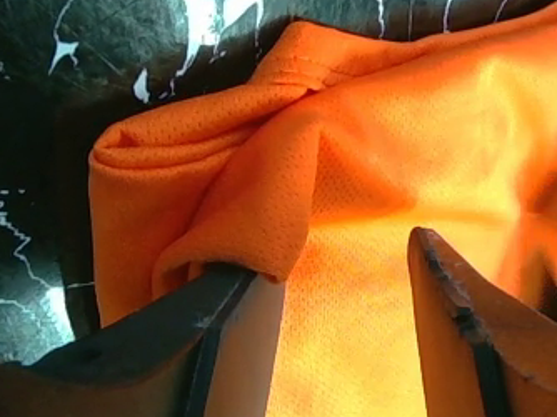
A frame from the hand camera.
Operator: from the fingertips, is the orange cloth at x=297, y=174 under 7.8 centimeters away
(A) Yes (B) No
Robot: (A) Yes
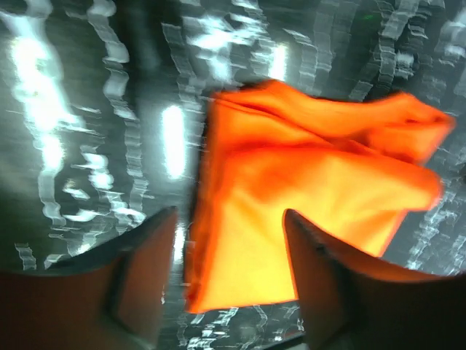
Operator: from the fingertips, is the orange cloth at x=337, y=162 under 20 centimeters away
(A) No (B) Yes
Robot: (B) Yes
